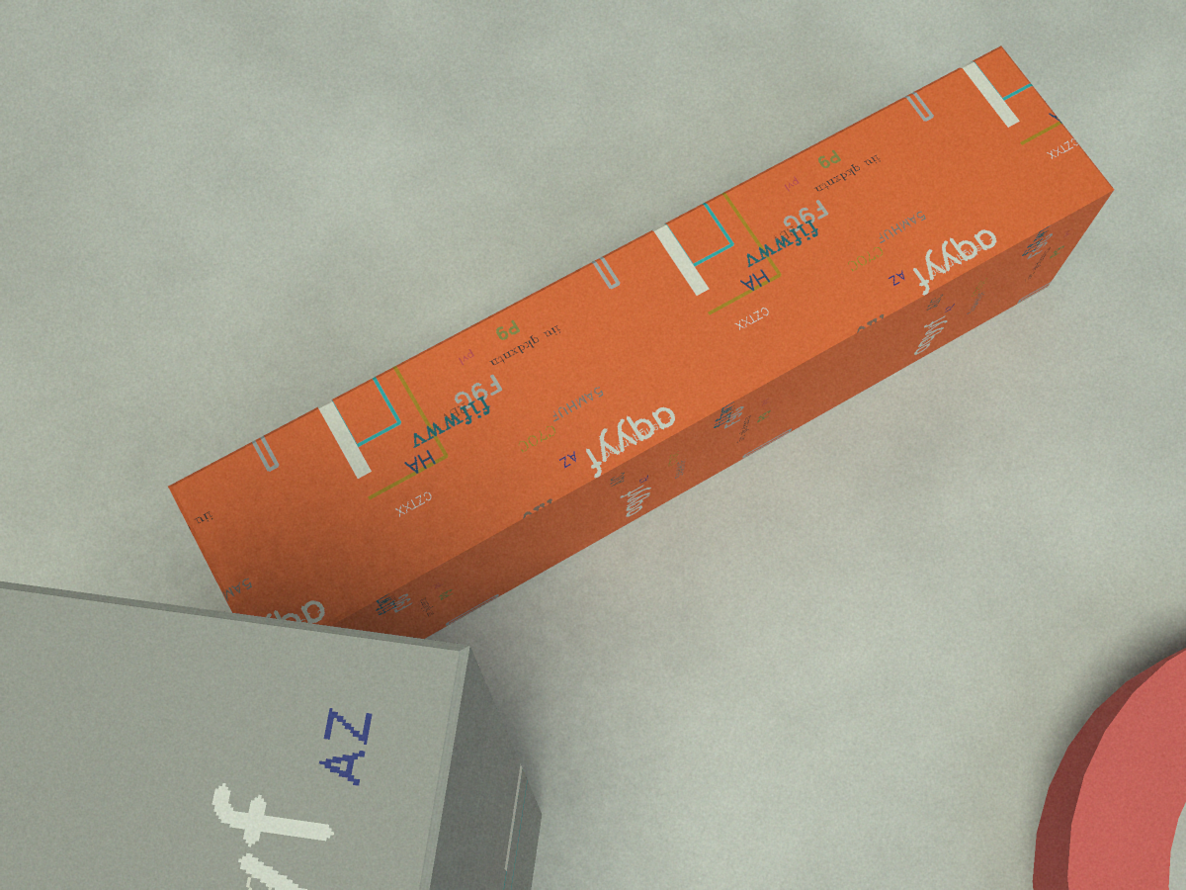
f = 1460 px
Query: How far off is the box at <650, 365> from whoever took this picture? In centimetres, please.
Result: 28.9 cm.
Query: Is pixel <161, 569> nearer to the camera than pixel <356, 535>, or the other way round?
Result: Pixel <356, 535>.
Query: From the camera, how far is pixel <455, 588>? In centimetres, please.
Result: 29.8 cm.
